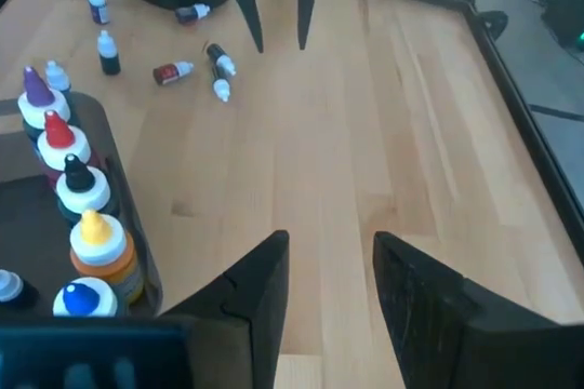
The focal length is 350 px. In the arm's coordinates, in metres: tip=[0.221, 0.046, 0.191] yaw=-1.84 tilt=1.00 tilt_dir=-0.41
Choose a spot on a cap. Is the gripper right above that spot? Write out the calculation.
Cap: at (58, 134)
Spot straight below the gripper: (250, 369)
Offset right in the picture: about -0.143 m
Offset up in the picture: about 0.107 m
Picture right, in the arm's axes = (cos(yaw), sin(yaw)) = (cos(-1.84), sin(-1.84)) = (-0.266, -0.964)
Picture up, in the arm's axes = (-sin(yaw), cos(yaw)) = (0.964, -0.266)
Move = offset right * picture right + offset up * picture up = -0.143 * (-0.266, -0.964) + 0.107 * (0.964, -0.266) = (0.141, 0.109) m
New position = tip + move = (0.221, 0.046) + (0.141, 0.109) = (0.362, 0.155) m
Distance to move = sqrt(0.141^2 + 0.109^2) = 0.178 m
Lined up (within 0.02 m)? 0.178 >= 0.02, so no
